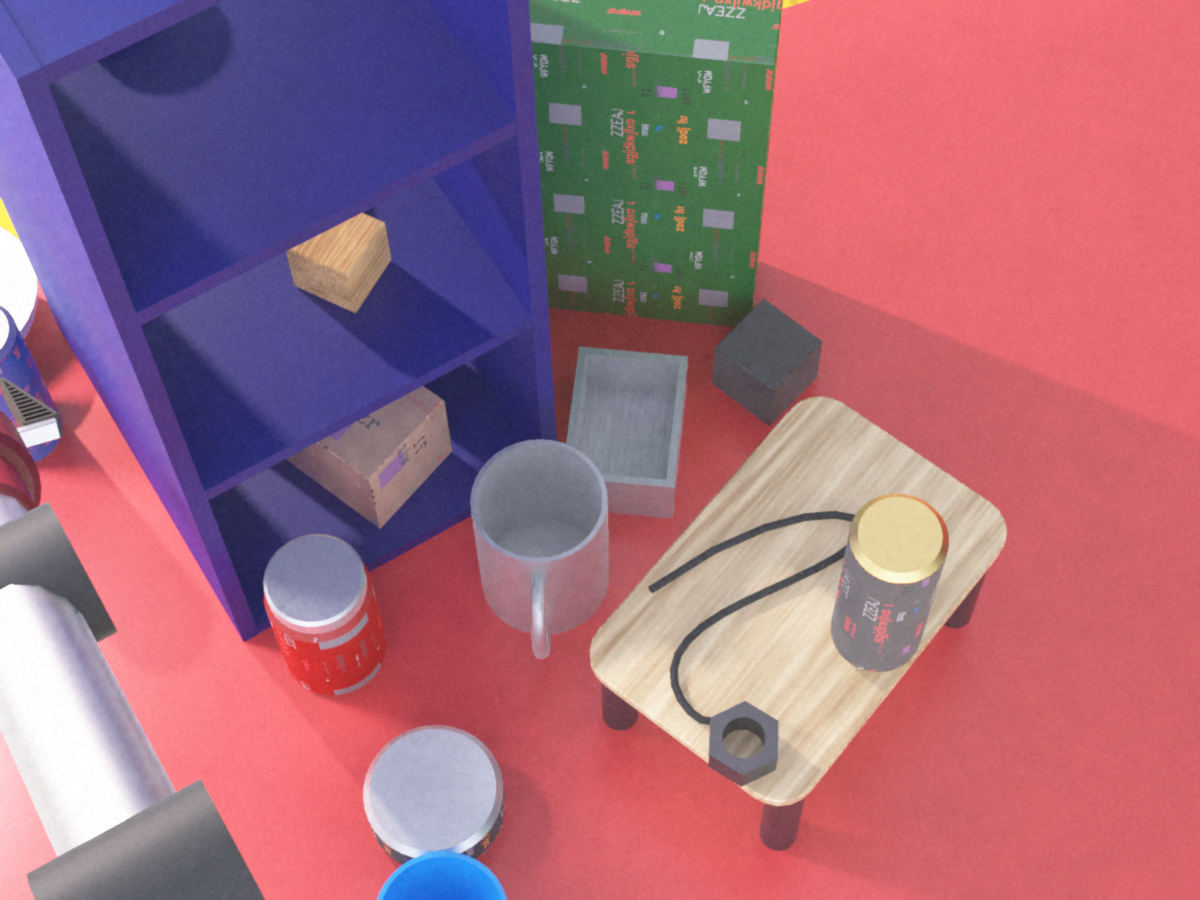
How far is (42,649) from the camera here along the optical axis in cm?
98.2

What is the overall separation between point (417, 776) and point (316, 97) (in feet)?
1.423

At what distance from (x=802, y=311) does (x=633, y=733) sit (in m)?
0.331

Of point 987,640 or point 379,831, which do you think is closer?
point 379,831

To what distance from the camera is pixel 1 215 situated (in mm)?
2408

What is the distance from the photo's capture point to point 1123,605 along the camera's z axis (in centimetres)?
141.7

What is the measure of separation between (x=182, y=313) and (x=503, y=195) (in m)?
0.217

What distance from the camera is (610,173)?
4.500 ft

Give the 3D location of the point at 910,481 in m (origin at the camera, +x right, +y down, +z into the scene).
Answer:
(0.188, 0.019, 1.333)

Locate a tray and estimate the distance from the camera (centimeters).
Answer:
(631, 425), 147.9 centimeters

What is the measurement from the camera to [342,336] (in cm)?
128.1

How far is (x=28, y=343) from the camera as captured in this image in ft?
4.981

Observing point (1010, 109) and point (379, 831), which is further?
point (1010, 109)

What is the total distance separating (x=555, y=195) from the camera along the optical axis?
4.597 ft

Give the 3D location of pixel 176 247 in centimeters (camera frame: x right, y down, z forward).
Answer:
(-20.8, -10.0, 108.1)

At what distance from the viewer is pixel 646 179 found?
4.503ft

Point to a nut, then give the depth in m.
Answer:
(747, 722), 1.249 m

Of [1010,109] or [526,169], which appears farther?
[1010,109]

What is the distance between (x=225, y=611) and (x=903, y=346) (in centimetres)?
49.1
